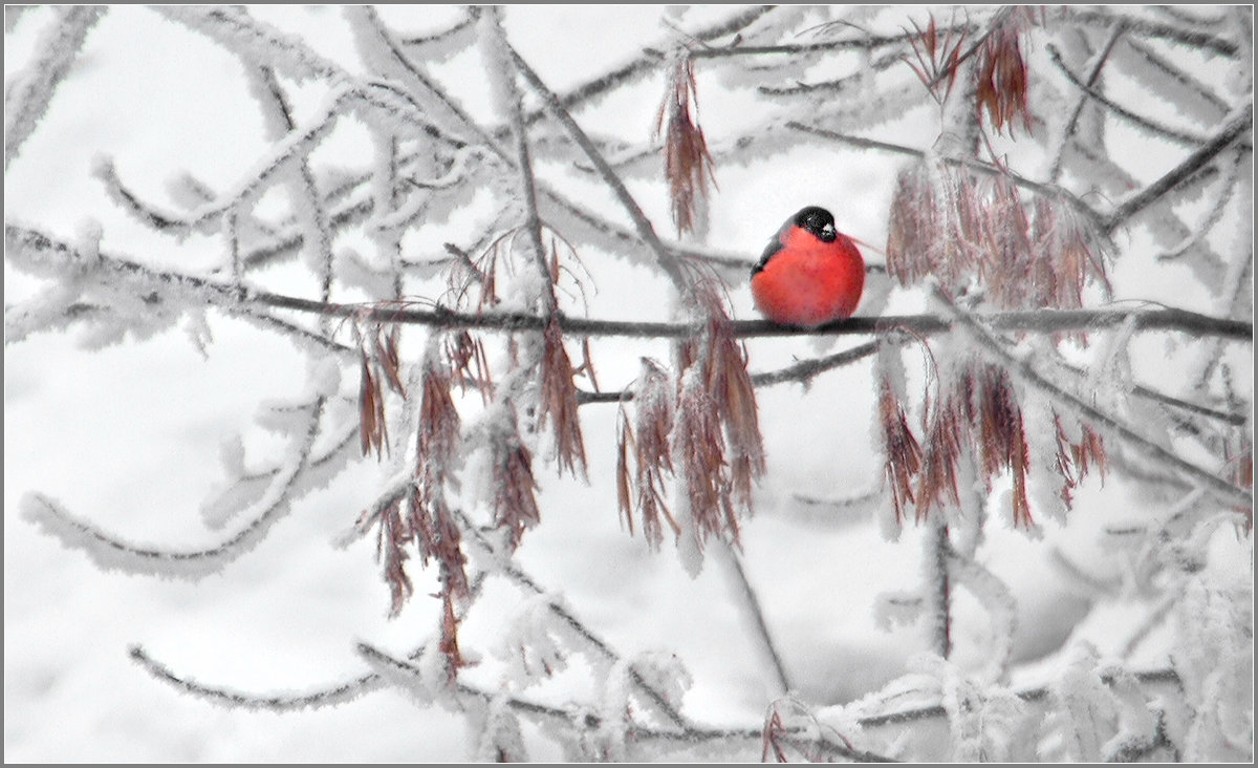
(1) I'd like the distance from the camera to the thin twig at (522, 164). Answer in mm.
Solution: Maybe 910 millimetres.
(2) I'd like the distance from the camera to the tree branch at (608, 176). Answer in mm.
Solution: Maybe 898 millimetres.
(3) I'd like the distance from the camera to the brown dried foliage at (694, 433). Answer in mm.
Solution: Maybe 862 millimetres.
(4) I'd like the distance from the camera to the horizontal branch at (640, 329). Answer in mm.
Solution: Maybe 905 millimetres.
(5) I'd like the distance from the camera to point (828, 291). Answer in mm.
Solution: Maybe 1064 millimetres.
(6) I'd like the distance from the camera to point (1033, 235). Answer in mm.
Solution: Maybe 1012 millimetres.
